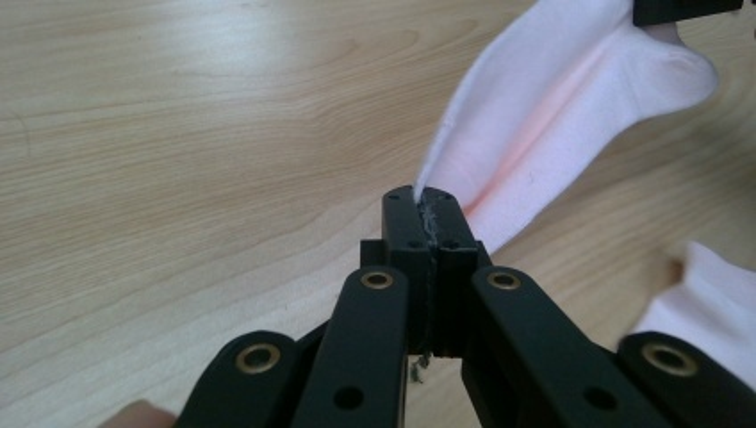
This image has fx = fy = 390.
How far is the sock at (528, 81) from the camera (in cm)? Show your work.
Physical span: about 6.9 cm
Edges: (497, 38), (588, 163)
Span in the image = sqrt((588 - 497)^2 + (163 - 38)^2) = 155 px
Depth = focal length * physical span / span in the image = 390 * 6.9 / 155 = 17.4 cm
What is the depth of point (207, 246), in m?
0.144
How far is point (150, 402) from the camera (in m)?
0.117
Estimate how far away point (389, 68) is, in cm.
21.6
